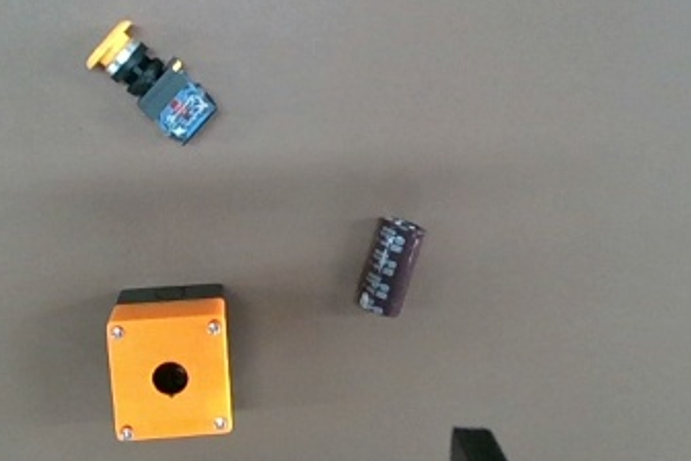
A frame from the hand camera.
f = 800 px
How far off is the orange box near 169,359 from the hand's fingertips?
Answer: 13.0 inches
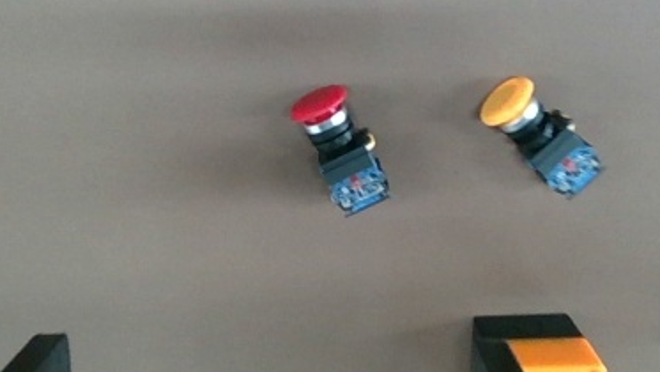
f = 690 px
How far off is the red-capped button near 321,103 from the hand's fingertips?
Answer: 10.6 inches
